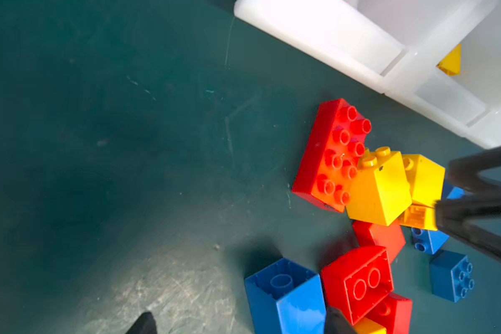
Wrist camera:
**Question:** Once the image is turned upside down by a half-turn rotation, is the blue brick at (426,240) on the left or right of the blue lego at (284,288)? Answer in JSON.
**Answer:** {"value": "left"}

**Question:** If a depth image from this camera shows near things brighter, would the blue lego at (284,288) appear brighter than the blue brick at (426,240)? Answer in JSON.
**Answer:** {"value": "yes"}

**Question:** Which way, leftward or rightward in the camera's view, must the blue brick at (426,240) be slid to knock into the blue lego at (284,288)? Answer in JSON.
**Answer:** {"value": "leftward"}

